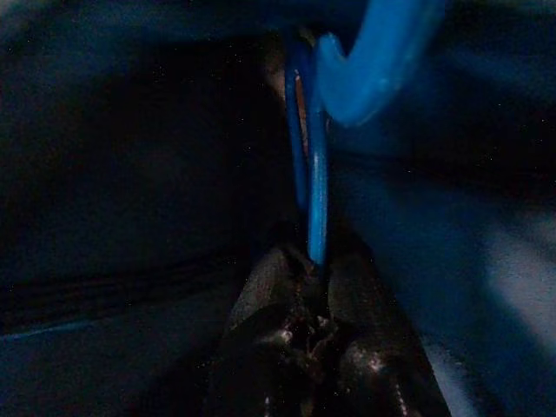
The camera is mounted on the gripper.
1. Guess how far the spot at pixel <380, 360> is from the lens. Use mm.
55
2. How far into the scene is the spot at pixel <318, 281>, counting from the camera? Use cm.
7.2
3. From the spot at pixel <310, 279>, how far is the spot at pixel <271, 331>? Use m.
0.016
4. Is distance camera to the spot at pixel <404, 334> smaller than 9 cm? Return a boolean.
true
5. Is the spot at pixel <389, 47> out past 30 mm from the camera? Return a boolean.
true
